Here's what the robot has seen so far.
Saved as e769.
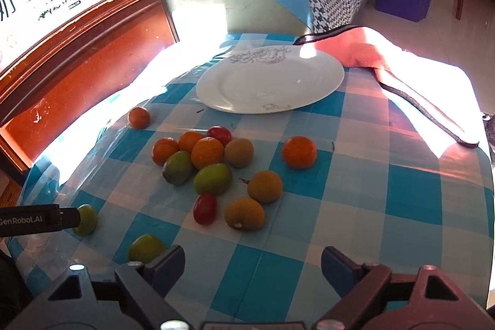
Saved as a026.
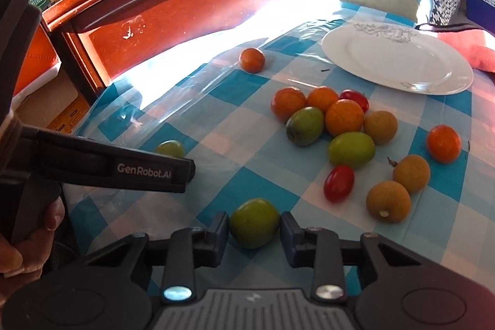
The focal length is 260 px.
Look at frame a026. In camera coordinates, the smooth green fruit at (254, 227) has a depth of 13.5 cm.
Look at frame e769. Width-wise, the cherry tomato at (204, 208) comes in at 2.2 cm.
